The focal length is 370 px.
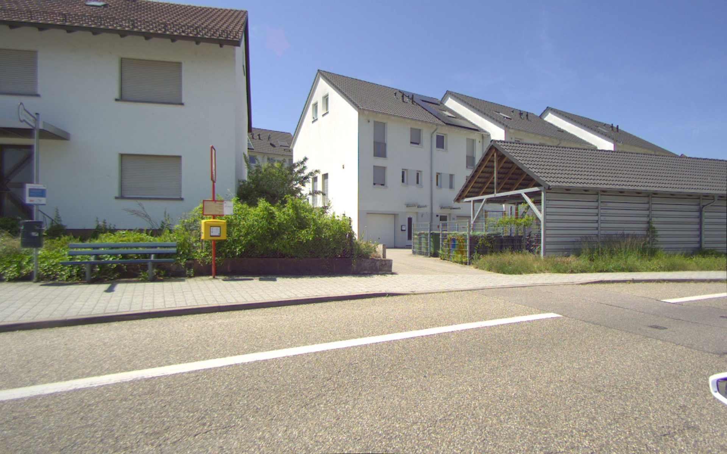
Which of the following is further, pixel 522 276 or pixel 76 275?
pixel 522 276

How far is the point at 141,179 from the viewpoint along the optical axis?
36.9ft

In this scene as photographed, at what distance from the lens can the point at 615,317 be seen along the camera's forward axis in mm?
6347

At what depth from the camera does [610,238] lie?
13.3 meters

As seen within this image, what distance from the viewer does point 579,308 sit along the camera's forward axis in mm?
7018

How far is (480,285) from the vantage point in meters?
9.14

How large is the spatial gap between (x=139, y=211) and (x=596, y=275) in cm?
1345

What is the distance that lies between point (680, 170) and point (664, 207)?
3.30m

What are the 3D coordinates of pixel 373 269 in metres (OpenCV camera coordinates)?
(0.18, 1.04, 10.08)

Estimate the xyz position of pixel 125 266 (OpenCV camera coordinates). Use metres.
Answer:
(-5.39, 0.80, 8.35)

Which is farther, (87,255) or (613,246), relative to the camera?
(613,246)

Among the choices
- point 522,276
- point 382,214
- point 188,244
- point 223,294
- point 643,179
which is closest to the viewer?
point 223,294

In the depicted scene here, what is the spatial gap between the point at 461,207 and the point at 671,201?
13635 millimetres

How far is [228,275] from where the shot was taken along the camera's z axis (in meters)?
9.02

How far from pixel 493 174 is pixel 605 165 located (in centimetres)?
453

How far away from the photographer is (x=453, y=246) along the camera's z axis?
45.6 feet

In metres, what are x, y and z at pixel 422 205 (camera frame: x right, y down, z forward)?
(3.87, -1.60, 25.52)

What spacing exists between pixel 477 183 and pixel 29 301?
16447 mm

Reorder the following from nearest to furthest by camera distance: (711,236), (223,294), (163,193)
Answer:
(223,294) → (163,193) → (711,236)

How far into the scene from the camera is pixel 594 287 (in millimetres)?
9380

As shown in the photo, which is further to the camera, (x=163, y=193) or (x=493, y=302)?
(x=163, y=193)

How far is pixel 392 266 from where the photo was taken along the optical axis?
11.9 meters

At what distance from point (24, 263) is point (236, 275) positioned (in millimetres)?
4143
